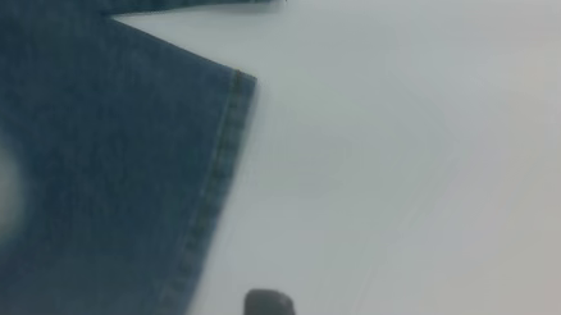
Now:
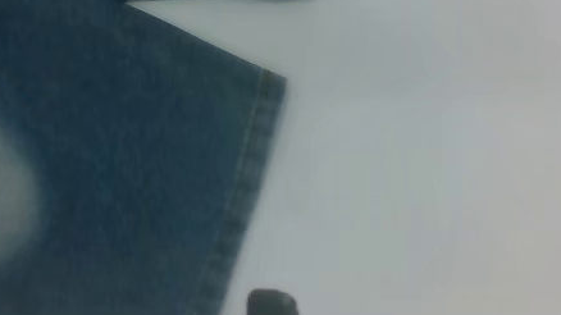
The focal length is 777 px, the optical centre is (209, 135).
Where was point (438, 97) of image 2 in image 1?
[396, 92]
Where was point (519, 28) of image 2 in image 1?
[466, 32]
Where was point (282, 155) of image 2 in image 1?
[253, 146]
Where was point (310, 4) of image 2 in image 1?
[276, 15]
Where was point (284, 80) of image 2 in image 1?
[254, 79]
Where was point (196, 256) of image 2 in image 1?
[173, 239]
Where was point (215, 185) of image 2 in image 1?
[191, 174]
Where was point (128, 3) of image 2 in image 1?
[111, 17]
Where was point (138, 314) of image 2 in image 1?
[118, 294]
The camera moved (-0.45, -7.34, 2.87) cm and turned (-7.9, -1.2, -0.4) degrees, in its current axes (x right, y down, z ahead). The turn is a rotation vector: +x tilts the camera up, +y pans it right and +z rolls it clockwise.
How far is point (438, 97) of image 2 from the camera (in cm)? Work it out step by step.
Same point in image 1: (396, 92)
Lens distortion: small
Without the rotation = (396, 92) rotated by (7.9, 1.2, 0.4) degrees = (417, -16)
Parallax in y = -16 - 97 = -113 px
Pixels from centre = -16 - 135 = -151 px
Depth = (focal length * move down - pixels from centre * move ahead) / parallax = (777 * (-7.34) - (-151) * 2.87) / (-113) = (-5703.18 - (-433.37)) / (-113) = -5269.81 / (-113) = 46.6 cm
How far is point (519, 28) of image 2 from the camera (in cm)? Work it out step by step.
Same point in image 1: (466, 32)
Lens distortion: small
Without the rotation = (466, 32) rotated by (7.9, 1.2, 0.4) degrees = (493, -79)
Parallax in y = -79 - 28 = -107 px
Pixels from centre = -79 - 135 = -214 px
Depth = (focal length * move down - pixels from centre * move ahead) / parallax = (777 * (-7.34) - (-214) * 2.87) / (-107) = (-5703.18 - (-614.18)) / (-107) = -5089 / (-107) = 47.6 cm
